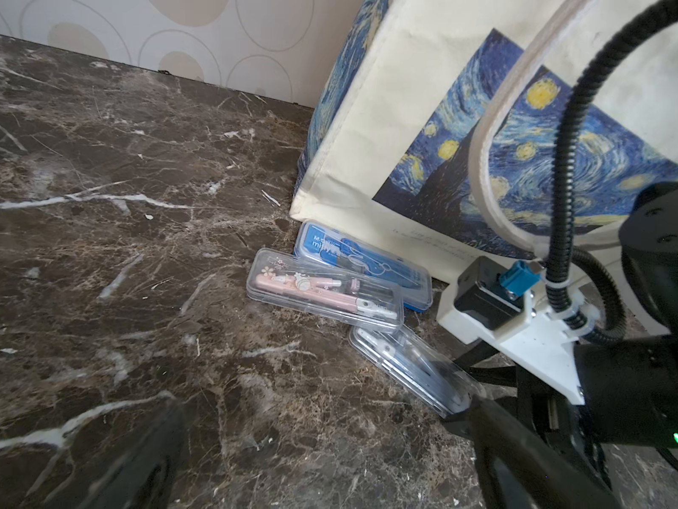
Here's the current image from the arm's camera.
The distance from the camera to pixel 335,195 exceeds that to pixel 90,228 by 73 millimeters.
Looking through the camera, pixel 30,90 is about 256 millimeters away.
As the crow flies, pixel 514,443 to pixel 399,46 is 206 millimeters.
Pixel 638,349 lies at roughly 176 millimeters from the camera.
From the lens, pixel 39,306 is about 176 millimeters away.
